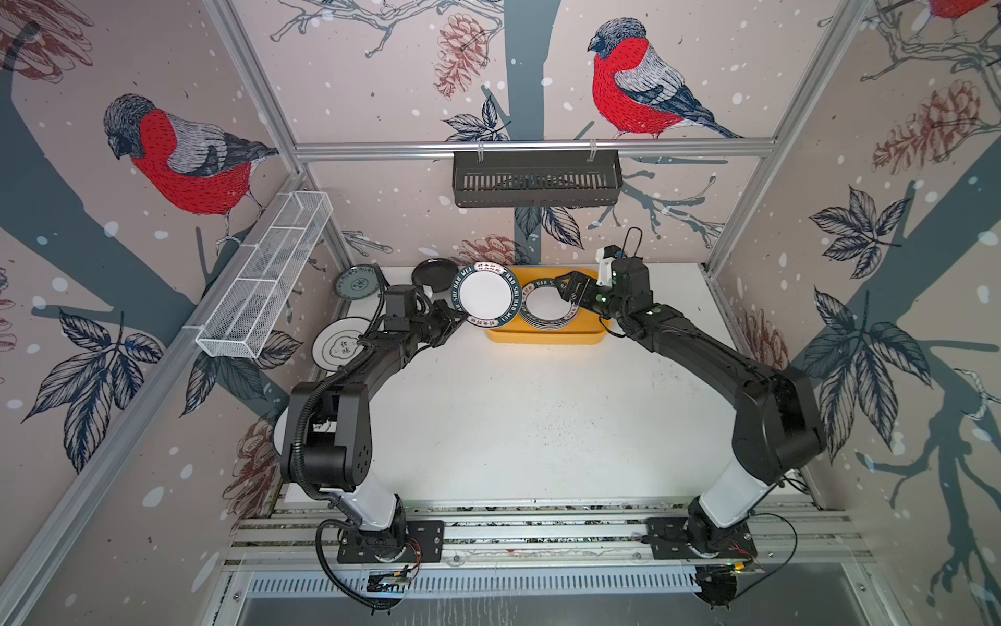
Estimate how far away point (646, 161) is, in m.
1.007
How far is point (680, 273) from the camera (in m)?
1.215
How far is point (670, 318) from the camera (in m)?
0.645
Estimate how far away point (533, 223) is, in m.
1.153
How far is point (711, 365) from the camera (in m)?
0.536
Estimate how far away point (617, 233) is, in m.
1.180
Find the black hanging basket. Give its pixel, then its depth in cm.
(503, 182), 106.7 cm
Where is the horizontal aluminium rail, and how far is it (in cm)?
(612, 149), 91.8 cm
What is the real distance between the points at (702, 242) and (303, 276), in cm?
112.4
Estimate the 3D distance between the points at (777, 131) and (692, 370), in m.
0.718
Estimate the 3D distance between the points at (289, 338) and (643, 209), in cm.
102.4
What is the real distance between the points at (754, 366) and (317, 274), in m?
1.096
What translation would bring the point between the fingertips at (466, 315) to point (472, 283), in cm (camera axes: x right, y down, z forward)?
1.1, -7.9, 4.1
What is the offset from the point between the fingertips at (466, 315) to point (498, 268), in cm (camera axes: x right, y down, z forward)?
7.6, -11.9, 5.8
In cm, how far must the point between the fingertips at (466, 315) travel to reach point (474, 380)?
18.0
